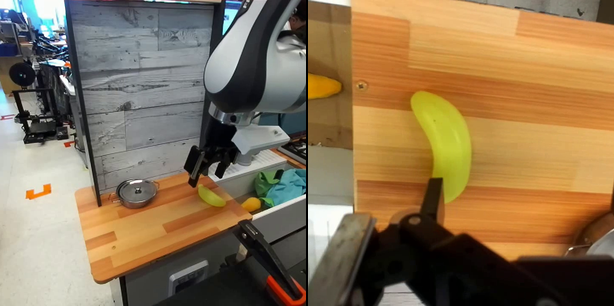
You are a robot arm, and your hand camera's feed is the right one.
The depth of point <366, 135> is 0.234 m.
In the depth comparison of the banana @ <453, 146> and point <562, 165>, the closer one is the banana @ <453, 146>.
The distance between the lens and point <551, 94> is 0.231 m.
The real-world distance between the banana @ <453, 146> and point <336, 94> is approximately 0.156 m.
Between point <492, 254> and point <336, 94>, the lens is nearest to point <492, 254>.
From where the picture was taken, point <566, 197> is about 0.275 m away.
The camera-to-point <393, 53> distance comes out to 0.209 m.
